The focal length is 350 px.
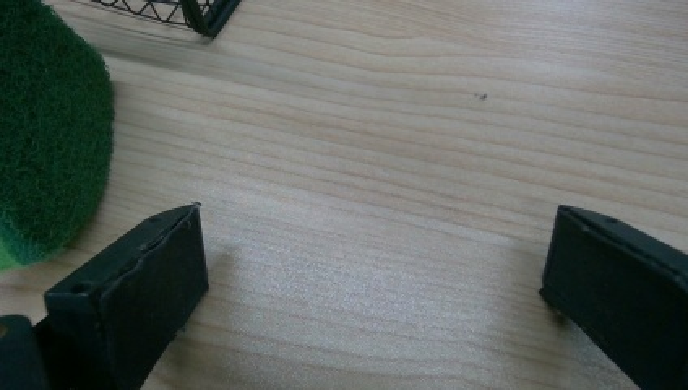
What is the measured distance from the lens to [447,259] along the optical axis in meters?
0.099

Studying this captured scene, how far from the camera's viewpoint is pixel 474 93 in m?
0.126

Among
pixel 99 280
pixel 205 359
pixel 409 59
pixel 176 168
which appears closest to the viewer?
pixel 99 280

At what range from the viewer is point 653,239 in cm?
6.5

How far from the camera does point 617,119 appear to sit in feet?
0.395

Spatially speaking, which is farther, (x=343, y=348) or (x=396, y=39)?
(x=396, y=39)

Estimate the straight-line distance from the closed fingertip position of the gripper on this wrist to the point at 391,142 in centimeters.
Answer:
2.5

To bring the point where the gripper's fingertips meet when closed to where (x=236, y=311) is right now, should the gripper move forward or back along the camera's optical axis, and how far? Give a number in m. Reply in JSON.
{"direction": "back", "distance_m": 0.019}

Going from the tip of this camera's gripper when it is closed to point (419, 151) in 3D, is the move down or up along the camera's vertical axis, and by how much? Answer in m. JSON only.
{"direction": "up", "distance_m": 0.020}

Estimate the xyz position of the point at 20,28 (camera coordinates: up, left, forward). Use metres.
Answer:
(0.041, 0.080, 0.087)

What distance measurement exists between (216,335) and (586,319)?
85 millimetres

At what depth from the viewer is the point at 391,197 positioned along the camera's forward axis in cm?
10.8

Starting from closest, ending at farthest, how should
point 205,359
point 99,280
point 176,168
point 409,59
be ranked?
point 99,280 → point 205,359 → point 176,168 → point 409,59

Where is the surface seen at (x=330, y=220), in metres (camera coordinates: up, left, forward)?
(-0.008, 0.004, 0.104)

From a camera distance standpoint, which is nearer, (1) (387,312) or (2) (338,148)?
(1) (387,312)

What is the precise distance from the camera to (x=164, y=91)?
0.127 meters

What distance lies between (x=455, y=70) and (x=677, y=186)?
0.079 metres

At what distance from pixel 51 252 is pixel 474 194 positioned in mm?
116

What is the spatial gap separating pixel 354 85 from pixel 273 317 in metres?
0.083

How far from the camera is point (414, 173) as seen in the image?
4.38 inches

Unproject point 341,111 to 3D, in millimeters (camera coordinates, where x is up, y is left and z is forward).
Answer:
(29, 1, 123)

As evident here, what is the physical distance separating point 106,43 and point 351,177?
4.52 inches

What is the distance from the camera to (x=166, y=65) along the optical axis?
13.3cm

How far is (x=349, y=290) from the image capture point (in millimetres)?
95

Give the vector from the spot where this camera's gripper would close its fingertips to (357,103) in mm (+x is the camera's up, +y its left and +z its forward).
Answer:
(39, 4, 12)

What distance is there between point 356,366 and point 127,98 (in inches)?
4.66

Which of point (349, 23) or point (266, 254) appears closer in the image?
point (266, 254)
